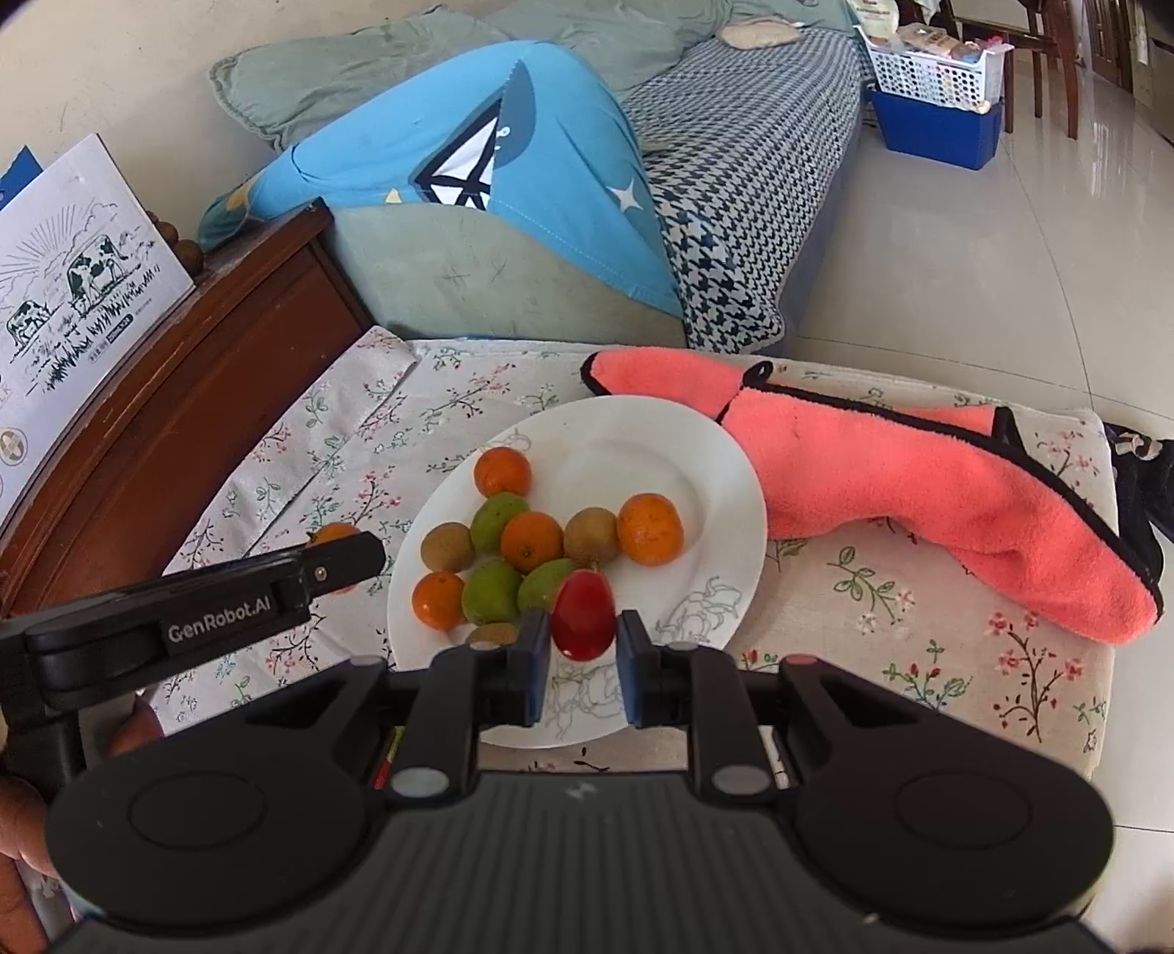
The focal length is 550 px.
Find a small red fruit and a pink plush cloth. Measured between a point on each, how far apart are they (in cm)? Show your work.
Small red fruit: at (582, 615), depth ≈ 13.4 cm
Pink plush cloth: at (918, 478), depth ≈ 19.5 cm
Gap in the image plane ≈ 14.4 cm
Depth gap = 19.5 − 13.4 = 6.1 cm
Total distance = √(gap in the image plane² + depth gap²) = √(14.4² + 6.1²) = 15.6 cm
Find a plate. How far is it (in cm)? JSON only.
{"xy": [661, 448], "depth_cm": 29.3}
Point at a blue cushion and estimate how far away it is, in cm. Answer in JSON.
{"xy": [470, 162], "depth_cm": 32.3}
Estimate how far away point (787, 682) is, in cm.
8.2
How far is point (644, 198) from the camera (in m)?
0.337
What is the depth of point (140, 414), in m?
0.333
